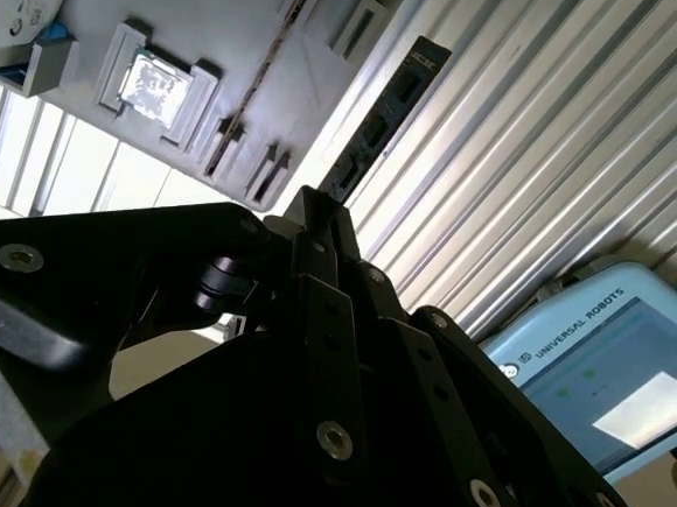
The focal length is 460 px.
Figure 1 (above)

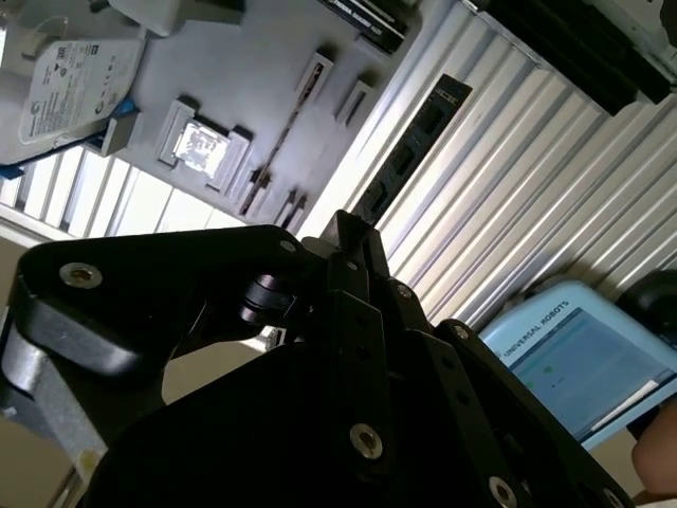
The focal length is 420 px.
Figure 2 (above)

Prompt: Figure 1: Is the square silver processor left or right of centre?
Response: left

